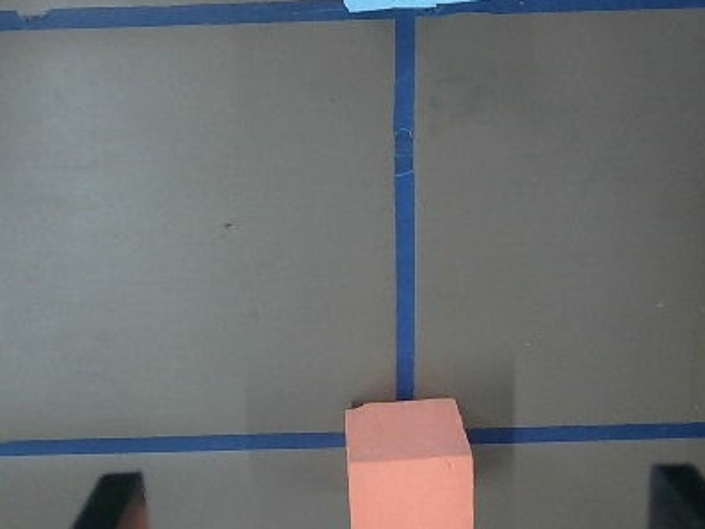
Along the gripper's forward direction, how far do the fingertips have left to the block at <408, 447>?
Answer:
Roughly 24.2 centimeters.
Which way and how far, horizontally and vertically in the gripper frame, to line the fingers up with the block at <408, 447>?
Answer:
Move the gripper 2.6 centimeters right and 9.8 centimeters down.
